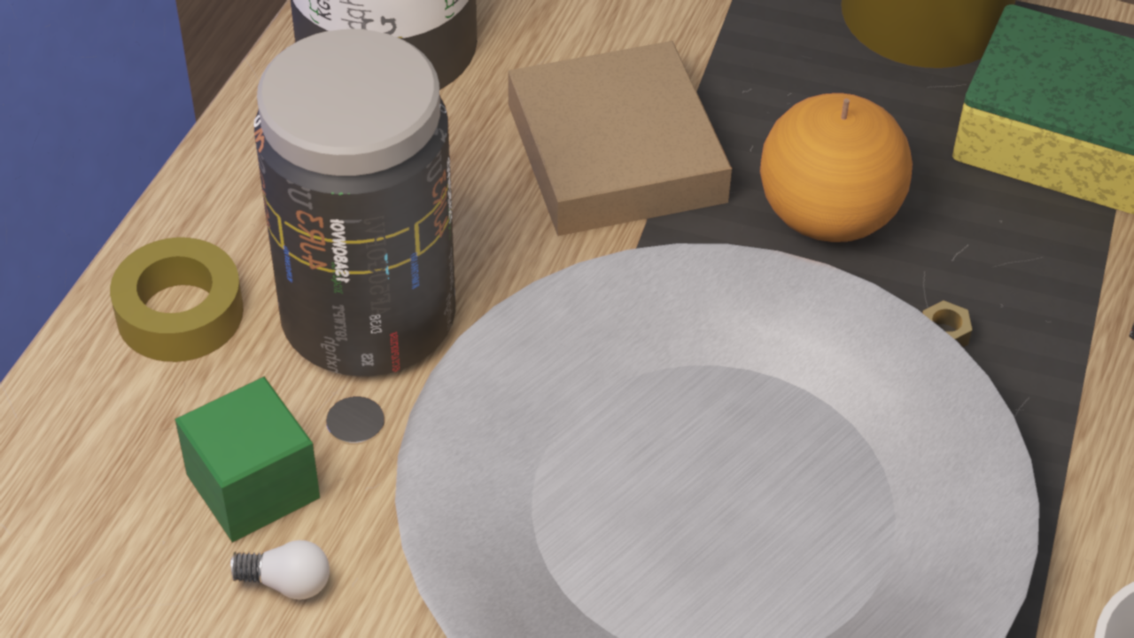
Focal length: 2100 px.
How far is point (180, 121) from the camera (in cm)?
139.9
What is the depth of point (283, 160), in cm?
79.7
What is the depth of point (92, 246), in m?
1.33
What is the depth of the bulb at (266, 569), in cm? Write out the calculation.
True size ≈ 3.8 cm
Endpoints: (230, 569), (329, 569)
Size in pixels = 329 − 230 = 99 px
Depth = focal length × true size ÷ size in pixels = 2100 × 3.8 ÷ 99 = 80.6 cm
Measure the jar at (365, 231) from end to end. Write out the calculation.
True size ≈ 14.6 cm
Endpoints: (337, 30), (385, 373)
Size in pixels = √((385 − 337)² + (373 − 30)²) = 346 px
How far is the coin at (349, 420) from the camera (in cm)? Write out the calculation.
True size ≈ 2.4 cm
Endpoints: (326, 420), (384, 420)
Size in pixels = 384 − 326 = 58 px
Depth = focal length × true size ÷ size in pixels = 2100 × 2.4 ÷ 58 = 86.9 cm
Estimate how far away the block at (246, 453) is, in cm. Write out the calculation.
True size ≈ 5.4 cm
Endpoints: (219, 397), (279, 518)
Size in pixels = √((279 − 219)² + (518 − 397)²) = 135 px
Depth = focal length × true size ÷ size in pixels = 2100 × 5.4 ÷ 135 = 84.0 cm
